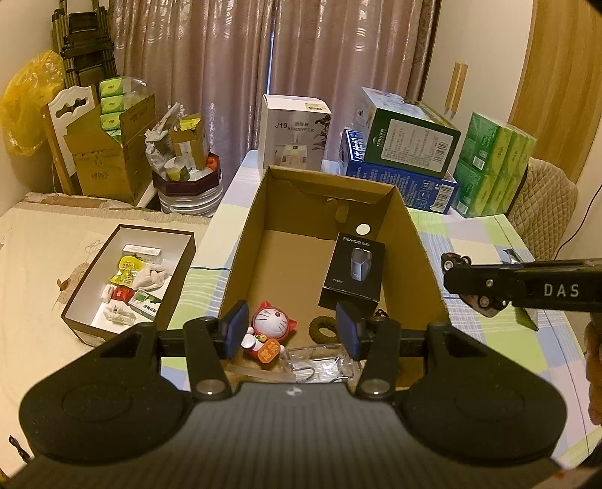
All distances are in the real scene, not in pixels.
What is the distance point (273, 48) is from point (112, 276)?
1265 millimetres

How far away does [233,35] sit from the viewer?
1.172 m

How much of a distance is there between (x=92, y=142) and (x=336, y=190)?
3.048 ft

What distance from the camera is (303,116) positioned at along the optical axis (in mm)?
520

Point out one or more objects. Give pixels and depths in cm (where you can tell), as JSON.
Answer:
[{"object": "red-and-white cat figurine", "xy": [269, 331], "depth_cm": 30.2}, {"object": "clear plastic case", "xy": [320, 363]}, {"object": "dark braided ring", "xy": [324, 326]}, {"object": "black shaver box", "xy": [353, 269], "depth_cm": 38.5}]

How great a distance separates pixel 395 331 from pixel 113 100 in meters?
1.380

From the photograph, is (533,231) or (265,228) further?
(533,231)

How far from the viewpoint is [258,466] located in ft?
0.122

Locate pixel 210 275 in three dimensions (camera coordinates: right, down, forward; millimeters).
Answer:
(-124, 56, 404)

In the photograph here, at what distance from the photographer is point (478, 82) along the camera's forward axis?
0.734 meters

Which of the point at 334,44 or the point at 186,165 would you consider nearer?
the point at 186,165

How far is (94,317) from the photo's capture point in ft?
1.820

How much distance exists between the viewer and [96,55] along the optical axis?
105.8cm

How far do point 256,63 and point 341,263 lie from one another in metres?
1.305

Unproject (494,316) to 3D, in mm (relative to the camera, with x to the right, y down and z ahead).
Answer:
(358, 140, 392)

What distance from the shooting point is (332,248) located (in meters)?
0.479

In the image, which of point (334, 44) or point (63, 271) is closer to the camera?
point (63, 271)

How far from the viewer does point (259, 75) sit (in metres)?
1.293
